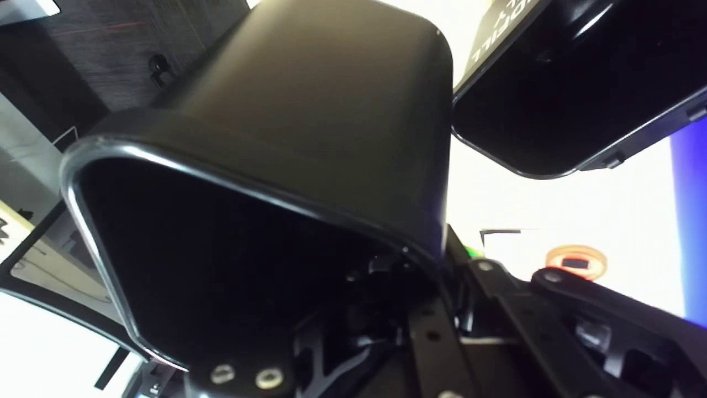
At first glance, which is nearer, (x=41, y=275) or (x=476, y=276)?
(x=476, y=276)

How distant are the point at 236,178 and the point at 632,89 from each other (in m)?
0.346

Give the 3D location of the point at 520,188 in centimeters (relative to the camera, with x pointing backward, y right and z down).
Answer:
(-60.5, 24.9, -1.9)

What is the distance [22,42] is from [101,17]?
2.000 ft

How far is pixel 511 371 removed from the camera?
8.8 cm

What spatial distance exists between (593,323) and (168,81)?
2.058 meters

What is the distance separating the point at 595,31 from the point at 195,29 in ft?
5.177

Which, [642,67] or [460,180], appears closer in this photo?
[642,67]

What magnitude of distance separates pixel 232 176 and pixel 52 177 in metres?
2.962

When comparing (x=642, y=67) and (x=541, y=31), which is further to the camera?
(x=541, y=31)

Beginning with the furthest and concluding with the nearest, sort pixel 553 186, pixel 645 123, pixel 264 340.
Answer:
pixel 553 186, pixel 645 123, pixel 264 340

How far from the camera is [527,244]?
2.287ft

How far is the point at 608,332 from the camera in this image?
0.105 meters

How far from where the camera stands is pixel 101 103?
218.0cm

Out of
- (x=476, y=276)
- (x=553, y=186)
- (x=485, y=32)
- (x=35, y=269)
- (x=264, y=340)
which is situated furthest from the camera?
(x=35, y=269)

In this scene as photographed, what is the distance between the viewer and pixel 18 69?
216.1cm

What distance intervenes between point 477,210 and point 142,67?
179.5cm

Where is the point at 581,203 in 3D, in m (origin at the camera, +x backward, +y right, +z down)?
(-0.590, 0.331, 0.004)

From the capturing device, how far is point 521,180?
0.591m

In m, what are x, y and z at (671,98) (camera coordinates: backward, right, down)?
(-0.283, 0.221, -0.071)

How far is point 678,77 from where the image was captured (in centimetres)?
28.7

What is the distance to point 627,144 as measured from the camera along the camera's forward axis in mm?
311

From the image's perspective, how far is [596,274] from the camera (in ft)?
2.263
